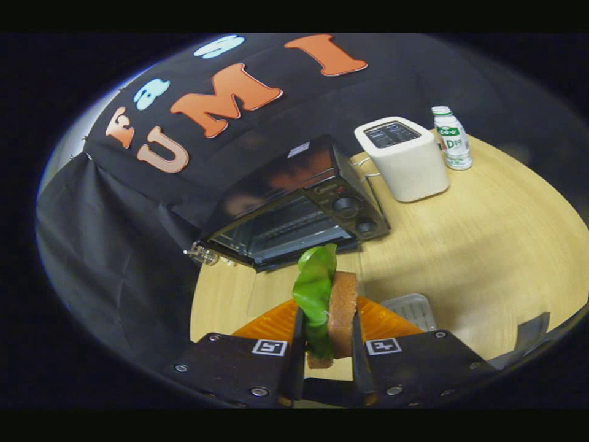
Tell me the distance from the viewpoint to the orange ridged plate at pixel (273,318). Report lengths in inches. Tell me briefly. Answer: Roughly 4.2 inches from the viewpoint.
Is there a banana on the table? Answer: No, there isn't.
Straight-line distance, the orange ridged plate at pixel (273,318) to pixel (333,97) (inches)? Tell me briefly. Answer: Roughly 21.1 inches in a straight line.
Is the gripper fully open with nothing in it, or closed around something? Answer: Closed around something.
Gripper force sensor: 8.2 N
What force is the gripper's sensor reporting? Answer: 8.2 N
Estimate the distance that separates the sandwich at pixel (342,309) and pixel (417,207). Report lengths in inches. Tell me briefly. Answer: 10.8 inches
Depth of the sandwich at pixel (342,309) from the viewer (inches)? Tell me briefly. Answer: 4.2 inches or so.
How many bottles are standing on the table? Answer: There is one bottle on the table.
